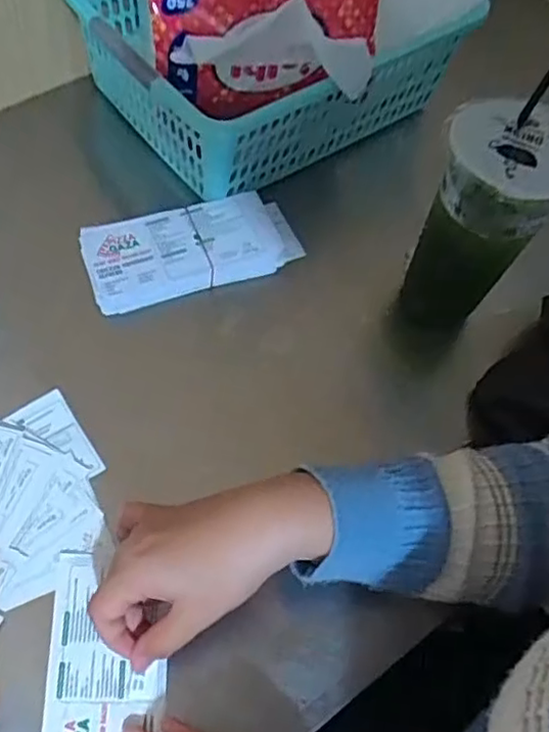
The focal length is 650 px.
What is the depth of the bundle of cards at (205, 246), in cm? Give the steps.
Opposite edges: (87, 276), (286, 222)
Physical size ~ 17.2 cm
Size in the image = sqrt((286 - 87)**2 + (276 - 222)**2) = 206 px
Depth = focal length * physical size / size in the image = 650 * 17.2 / 206 = 54.3 cm
